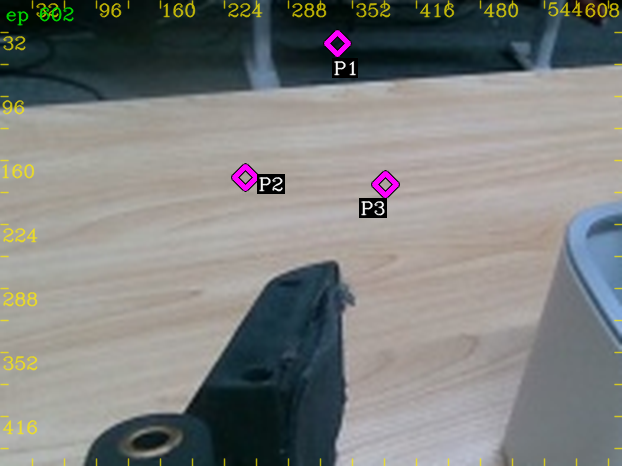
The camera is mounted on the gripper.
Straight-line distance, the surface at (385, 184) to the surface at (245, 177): 7.9 cm.
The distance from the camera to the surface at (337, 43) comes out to 193.5 cm.
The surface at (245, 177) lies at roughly 41.0 cm from the camera.
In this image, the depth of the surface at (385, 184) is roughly 41.2 cm.
